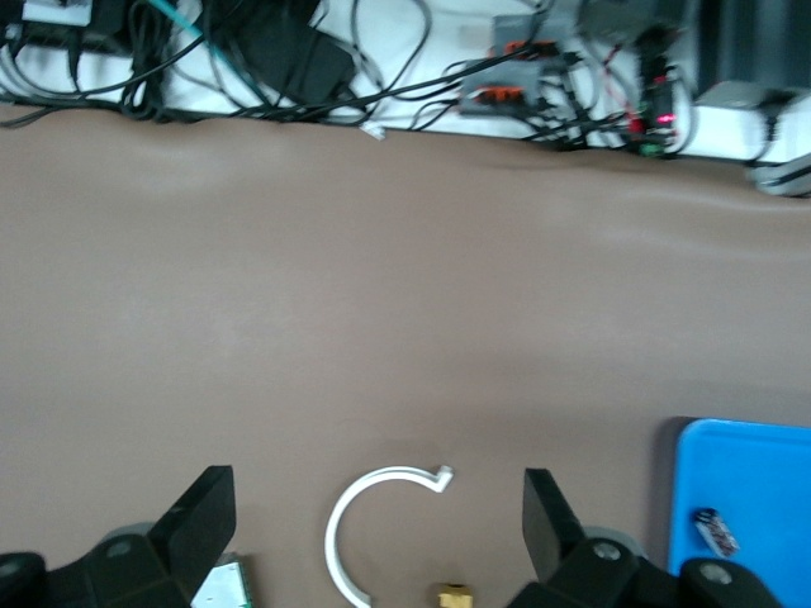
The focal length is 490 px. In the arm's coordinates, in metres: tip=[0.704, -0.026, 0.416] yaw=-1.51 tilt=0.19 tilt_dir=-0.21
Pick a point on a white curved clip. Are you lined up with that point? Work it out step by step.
White curved clip: pixel (437, 481)
Going straight down, the gripper lands at: (384, 397)
Gap right in the picture ≈ 0.059 m
Gap up in the picture ≈ -0.095 m
Picture right, in the arm's axes = (cos(yaw), sin(yaw)) = (cos(-1.51), sin(-1.51)) = (0.061, -0.998)
Picture up, in the arm's axes = (-sin(yaw), cos(yaw)) = (0.998, 0.061)
Move = gap right · picture right + gap up · picture up = 0.059 · (0.061, -0.998) + (-0.095) · (0.998, 0.061) = (-0.091, -0.065) m
New position = tip + move = (0.704, -0.026) + (-0.091, -0.065) = (0.613, -0.091) m
Length of the move = √((-0.091)² + (-0.065)²) = 0.112 m
Lined up (within 0.02 m)? 0.112 ≥ 0.02, so no
